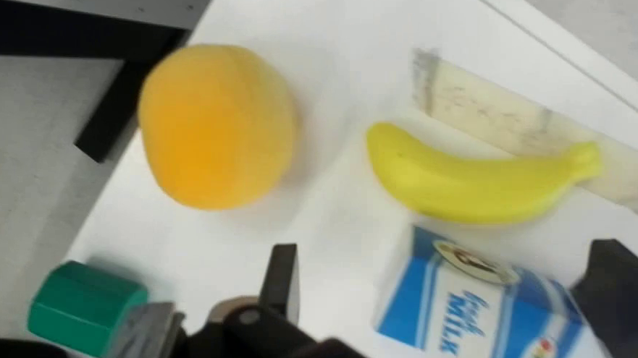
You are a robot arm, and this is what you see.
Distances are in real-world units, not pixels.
the point at column 559, row 122 to the point at column 306, row 189 straight line	4.7 inches
the point at column 213, row 121 to the point at column 161, row 100 straight line	0.8 inches
the point at column 213, row 121 distance from lens	7.9 inches
the point at column 72, row 277 to the point at column 244, row 148 dist	4.7 inches
depth reading for the point at column 161, row 100	7.9 inches
larger camera distance the point at column 72, row 277 or the point at column 244, row 148	the point at column 72, row 277
